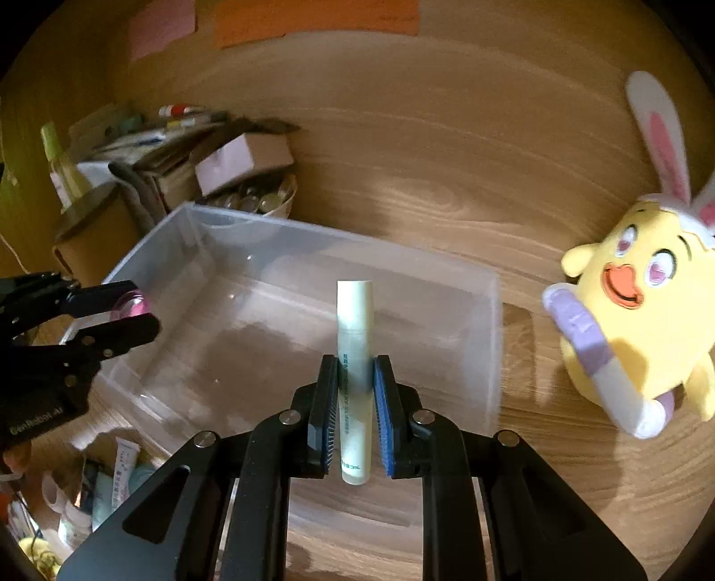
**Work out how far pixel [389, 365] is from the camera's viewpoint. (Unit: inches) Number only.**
4.3

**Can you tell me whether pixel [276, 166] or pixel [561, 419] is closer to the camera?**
pixel [561, 419]

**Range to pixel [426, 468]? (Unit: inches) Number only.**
2.5

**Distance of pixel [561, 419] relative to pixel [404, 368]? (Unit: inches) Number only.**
5.7

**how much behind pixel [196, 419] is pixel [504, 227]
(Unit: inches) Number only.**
3.0

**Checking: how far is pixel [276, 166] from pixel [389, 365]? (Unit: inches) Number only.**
8.5

